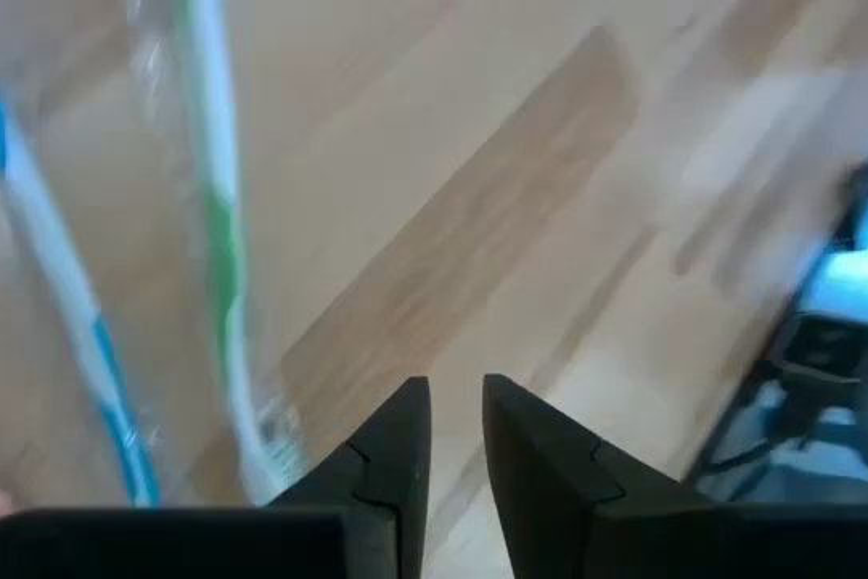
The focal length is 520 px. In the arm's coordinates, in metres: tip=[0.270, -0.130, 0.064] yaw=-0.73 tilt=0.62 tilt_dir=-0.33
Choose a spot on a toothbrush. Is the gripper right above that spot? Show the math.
Toothbrush: pixel (8, 147)
Spot straight below the gripper: (323, 332)
Error right in the image ~ -0.078 m
Error up in the image ~ 0.052 m
Image right, in the arm's axes = (cos(yaw), sin(yaw)) = (cos(-0.73), sin(-0.73)) = (0.745, -0.667)
Image up, in the arm's axes = (-sin(yaw), cos(yaw)) = (0.667, 0.745)
Move = error right * image right + error up * image up = -0.078 * (0.745, -0.667) + 0.052 * (0.667, 0.745) = (-0.023, 0.091) m
New position = tip + move = (0.270, -0.130) + (-0.023, 0.091) = (0.247, -0.039) m
Distance to move = sqrt((-0.023)**2 + 0.091**2) = 0.094 m
Lined up (within 0.02 m)? 0.094 >= 0.02, so no
